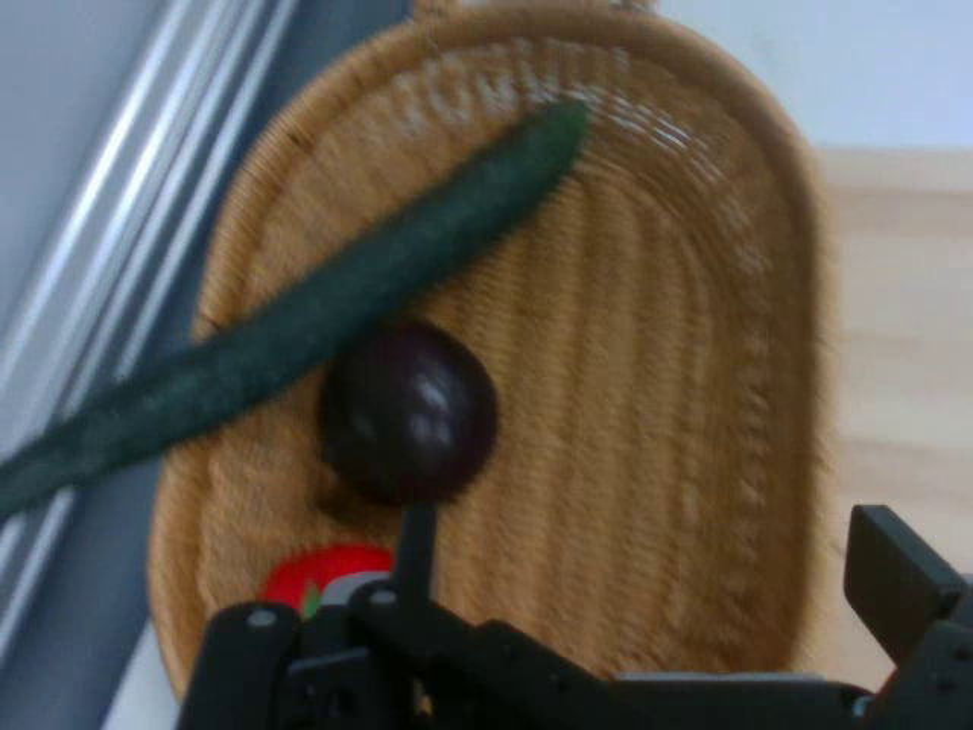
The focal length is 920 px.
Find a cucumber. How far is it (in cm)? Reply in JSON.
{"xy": [204, 387], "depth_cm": 36.4}
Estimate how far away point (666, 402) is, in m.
0.413
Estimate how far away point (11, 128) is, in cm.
56.6
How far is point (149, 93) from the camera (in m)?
0.620
